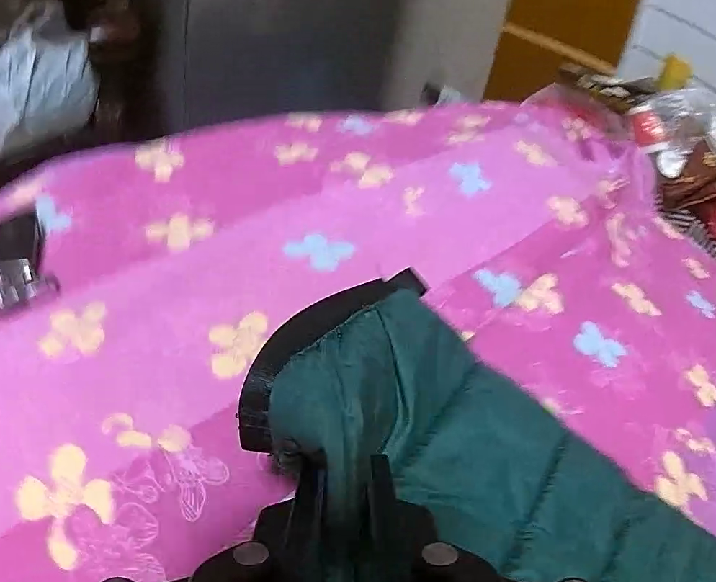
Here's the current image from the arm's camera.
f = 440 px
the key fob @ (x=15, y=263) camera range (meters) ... 0.199
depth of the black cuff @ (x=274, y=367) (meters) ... 0.132
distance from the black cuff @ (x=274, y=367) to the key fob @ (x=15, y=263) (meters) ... 0.189
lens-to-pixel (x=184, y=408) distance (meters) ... 0.168
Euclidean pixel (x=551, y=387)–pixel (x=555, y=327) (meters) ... 0.048
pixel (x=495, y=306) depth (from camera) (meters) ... 0.251
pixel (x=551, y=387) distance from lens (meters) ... 0.213
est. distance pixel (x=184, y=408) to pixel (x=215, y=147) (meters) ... 0.239
